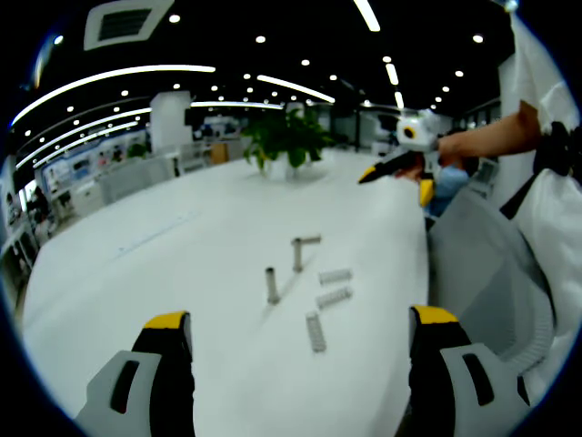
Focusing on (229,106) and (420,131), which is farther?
(229,106)

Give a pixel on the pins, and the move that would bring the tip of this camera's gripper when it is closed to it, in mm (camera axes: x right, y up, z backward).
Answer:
(271,284), offset (-35, -18, -115)

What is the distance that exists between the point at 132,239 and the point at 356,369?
0.546 metres

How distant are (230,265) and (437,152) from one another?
1.404 feet

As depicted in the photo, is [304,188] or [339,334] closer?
[339,334]

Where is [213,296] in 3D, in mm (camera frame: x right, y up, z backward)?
(-123, -108, -251)

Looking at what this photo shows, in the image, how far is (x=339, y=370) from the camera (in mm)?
158

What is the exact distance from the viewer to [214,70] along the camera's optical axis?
304.5cm

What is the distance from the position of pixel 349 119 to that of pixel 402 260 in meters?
5.915

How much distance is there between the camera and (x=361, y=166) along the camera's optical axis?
3.734 feet

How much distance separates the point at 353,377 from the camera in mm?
149

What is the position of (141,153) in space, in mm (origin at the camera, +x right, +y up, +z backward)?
(-2387, 1067, -2108)

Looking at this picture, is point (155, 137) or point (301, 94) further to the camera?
point (301, 94)

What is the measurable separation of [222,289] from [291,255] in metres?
0.138

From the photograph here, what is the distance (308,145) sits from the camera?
722 millimetres

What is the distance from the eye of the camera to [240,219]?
1.541 ft

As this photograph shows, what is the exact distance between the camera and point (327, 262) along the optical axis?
12.89 inches

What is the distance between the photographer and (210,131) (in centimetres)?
479.6
